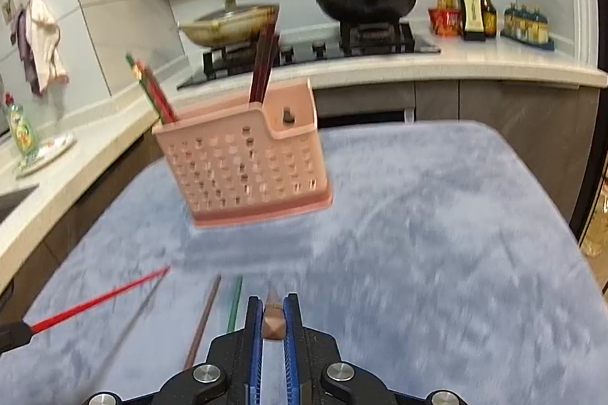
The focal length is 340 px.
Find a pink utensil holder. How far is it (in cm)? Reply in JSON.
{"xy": [243, 161], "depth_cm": 37.5}
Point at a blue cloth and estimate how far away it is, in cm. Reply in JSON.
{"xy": [443, 270], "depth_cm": 28.7}
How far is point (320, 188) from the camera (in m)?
0.400
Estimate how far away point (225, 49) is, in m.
1.009
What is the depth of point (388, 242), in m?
0.334
